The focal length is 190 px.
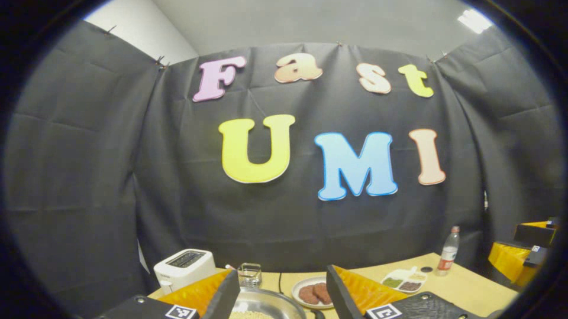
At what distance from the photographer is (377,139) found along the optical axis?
32.44 inches

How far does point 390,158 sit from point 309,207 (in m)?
0.467

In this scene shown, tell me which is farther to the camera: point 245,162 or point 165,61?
point 165,61

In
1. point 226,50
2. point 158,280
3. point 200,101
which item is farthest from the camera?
point 226,50

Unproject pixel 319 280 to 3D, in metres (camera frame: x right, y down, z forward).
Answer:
(0.137, 0.521, 0.575)

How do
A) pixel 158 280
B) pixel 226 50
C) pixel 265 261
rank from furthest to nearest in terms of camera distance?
1. pixel 226 50
2. pixel 265 261
3. pixel 158 280

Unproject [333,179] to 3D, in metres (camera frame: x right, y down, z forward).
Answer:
(0.214, 0.098, 0.795)

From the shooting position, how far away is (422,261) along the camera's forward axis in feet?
1.849

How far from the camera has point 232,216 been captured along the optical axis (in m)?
0.780

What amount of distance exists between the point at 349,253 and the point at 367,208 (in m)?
0.244

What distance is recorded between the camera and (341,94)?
0.890 m

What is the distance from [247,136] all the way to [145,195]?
649 mm

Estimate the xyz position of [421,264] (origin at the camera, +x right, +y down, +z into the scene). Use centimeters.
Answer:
(61.7, 50.8, 54.4)

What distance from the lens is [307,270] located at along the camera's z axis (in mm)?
707

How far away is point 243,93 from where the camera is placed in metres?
0.920

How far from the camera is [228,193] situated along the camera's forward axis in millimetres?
803

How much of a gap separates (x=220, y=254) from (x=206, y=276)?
0.257 meters

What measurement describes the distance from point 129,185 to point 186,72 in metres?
0.848

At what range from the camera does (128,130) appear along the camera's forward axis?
0.772m

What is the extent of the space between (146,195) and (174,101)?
624mm

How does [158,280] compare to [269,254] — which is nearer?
[158,280]

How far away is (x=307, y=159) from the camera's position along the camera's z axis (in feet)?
2.696

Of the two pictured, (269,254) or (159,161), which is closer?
(269,254)
